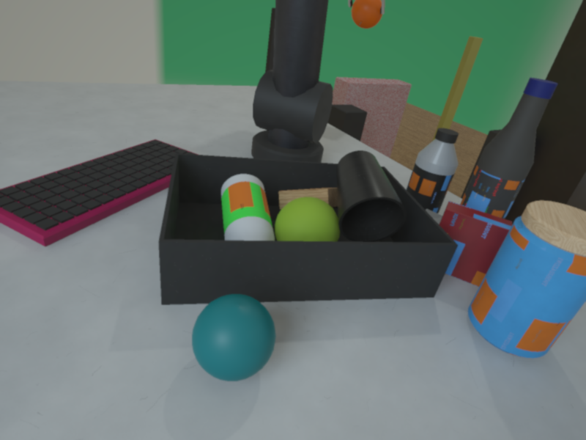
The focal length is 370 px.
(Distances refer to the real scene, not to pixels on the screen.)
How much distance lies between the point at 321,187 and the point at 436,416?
33.3 centimetres

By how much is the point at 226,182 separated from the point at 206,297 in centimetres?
15.7

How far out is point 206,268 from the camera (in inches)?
13.71

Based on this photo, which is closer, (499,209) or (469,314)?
(469,314)

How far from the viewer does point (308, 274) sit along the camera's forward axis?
376 mm

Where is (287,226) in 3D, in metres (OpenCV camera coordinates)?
(-0.006, 0.008, 0.411)

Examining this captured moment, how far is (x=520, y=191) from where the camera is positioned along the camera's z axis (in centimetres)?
165.1

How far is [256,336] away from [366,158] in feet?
0.867

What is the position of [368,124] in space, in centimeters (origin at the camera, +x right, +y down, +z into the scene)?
(44.8, -56.5, 220.2)

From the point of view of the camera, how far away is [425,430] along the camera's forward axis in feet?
0.958

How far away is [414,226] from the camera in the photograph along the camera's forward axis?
0.468 meters

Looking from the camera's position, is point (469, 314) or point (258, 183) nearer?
point (469, 314)

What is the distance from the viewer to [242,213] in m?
0.414

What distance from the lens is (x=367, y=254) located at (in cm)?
37.6

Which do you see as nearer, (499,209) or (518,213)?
(499,209)

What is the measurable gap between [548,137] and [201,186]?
157.2 cm

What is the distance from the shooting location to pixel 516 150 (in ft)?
1.496
